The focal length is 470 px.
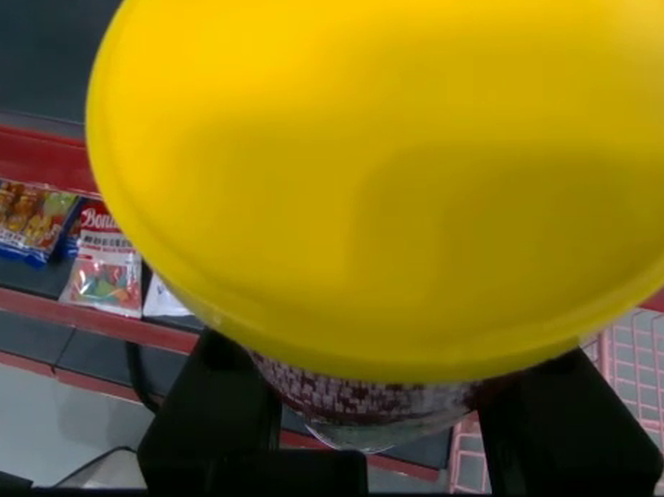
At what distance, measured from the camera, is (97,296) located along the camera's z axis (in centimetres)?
68.4

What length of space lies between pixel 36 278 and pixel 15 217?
0.104 metres

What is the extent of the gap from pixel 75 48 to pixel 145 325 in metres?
0.438

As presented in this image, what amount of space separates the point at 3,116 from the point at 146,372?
0.847 m

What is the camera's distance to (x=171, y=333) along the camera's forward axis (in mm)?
676

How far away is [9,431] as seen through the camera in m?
1.074

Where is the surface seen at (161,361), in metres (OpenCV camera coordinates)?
(-0.378, 0.253, 1.050)

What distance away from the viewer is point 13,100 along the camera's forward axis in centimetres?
30.6

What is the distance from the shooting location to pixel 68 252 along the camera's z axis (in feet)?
2.358

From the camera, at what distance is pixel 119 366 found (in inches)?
41.24

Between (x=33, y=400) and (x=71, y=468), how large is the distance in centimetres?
18.3

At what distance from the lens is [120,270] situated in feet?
2.245

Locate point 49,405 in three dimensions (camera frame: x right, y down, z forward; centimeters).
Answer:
(-65.1, 36.3, 109.1)

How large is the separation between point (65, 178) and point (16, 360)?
987 mm

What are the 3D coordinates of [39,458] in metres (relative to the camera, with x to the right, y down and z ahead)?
(-0.650, 0.469, 1.051)

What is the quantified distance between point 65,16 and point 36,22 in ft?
0.068

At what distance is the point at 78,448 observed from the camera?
105.5 cm

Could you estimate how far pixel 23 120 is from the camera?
0.979ft
